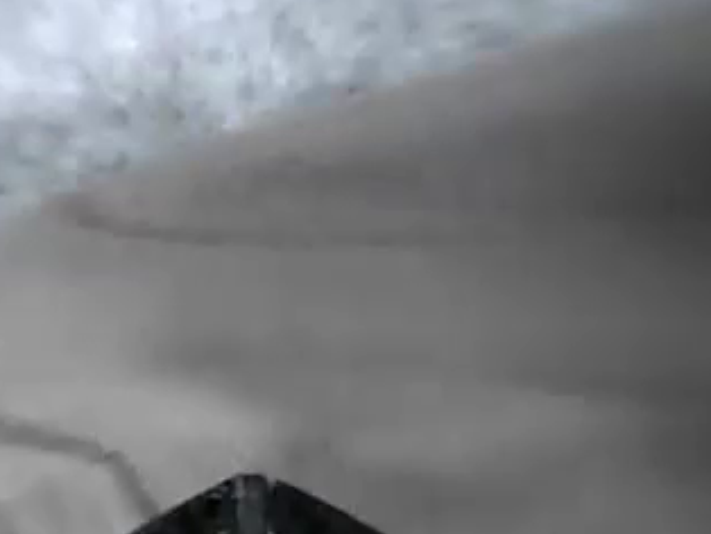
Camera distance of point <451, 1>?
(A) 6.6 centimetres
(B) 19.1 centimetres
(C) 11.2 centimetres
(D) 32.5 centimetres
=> C
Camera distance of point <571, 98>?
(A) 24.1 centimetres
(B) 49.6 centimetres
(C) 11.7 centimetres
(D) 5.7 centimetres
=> C
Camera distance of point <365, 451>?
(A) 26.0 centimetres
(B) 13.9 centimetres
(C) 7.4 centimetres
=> B
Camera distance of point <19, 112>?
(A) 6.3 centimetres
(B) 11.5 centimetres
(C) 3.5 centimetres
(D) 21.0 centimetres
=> B
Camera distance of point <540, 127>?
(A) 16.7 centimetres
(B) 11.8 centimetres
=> B
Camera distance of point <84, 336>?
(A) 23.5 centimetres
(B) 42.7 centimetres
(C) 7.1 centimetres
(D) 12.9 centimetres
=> D
